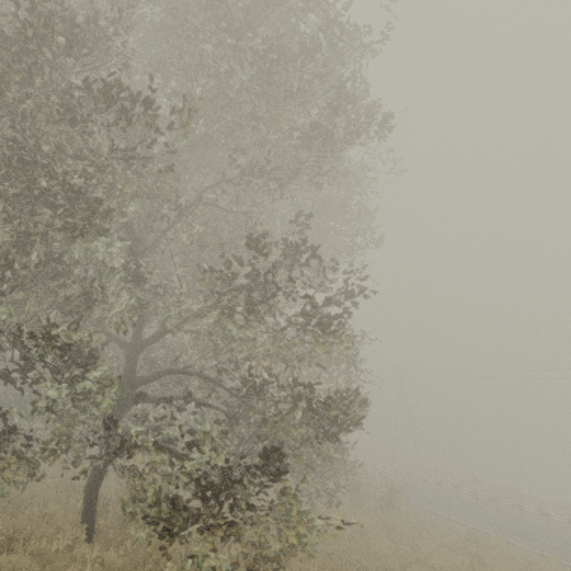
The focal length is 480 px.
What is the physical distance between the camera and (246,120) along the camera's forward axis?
11.7 meters

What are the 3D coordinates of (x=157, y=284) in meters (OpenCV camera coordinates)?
(-3.62, -0.01, 13.07)

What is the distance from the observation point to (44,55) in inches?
285

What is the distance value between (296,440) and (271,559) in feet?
7.96

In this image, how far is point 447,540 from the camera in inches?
777

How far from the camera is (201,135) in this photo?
522 inches

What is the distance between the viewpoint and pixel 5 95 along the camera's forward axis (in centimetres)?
738

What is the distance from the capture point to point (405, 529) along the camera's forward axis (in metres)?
20.4

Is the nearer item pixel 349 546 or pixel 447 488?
pixel 349 546

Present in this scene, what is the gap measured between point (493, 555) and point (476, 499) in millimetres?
19331

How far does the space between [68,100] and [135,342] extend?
6.52 metres

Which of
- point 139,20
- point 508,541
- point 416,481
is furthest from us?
point 416,481

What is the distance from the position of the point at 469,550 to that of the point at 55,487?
15.5 meters

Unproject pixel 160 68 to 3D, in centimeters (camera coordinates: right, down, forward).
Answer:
(-373, -629, 1397)

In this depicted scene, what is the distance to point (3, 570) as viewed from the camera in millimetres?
8620

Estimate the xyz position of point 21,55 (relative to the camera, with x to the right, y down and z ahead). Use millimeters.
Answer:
(-4237, -3673, 7349)

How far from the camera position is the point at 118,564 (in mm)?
9851

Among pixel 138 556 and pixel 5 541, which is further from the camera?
pixel 138 556

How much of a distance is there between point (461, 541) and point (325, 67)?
1855 cm

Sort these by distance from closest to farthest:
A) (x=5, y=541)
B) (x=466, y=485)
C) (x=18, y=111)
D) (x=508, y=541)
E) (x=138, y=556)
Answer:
1. (x=18, y=111)
2. (x=5, y=541)
3. (x=138, y=556)
4. (x=508, y=541)
5. (x=466, y=485)

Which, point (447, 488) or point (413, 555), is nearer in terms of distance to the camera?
point (413, 555)
